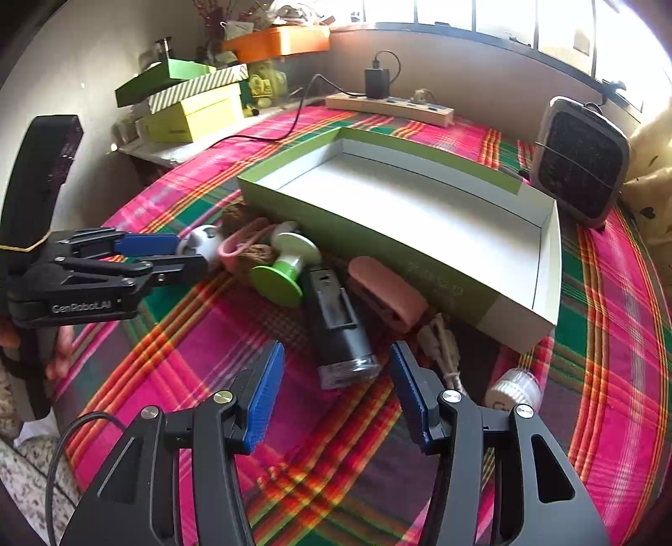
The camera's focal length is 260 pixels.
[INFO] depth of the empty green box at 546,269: 5.4 inches
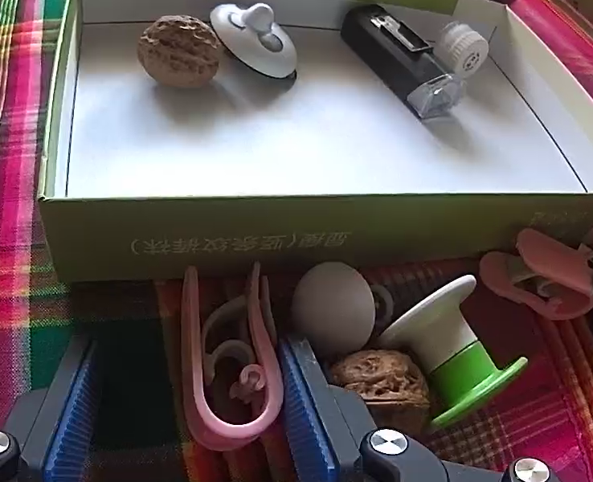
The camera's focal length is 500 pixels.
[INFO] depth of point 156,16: 8.2 inches
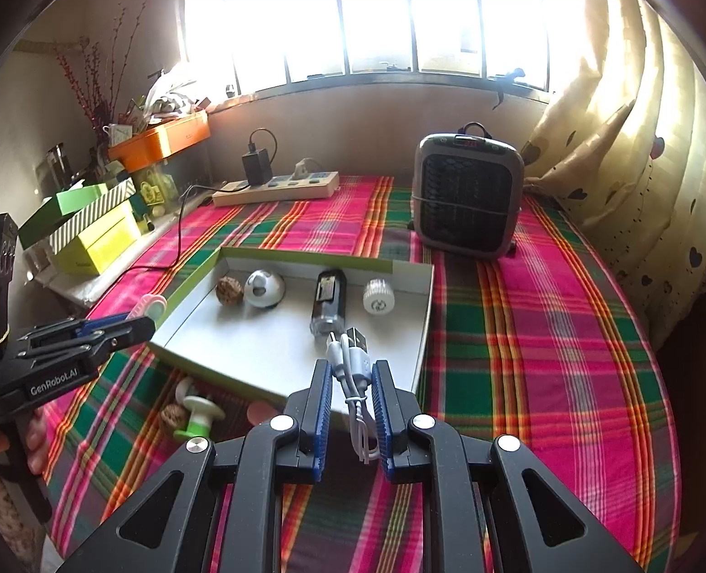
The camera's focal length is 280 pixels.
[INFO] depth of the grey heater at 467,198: 10.2 inches
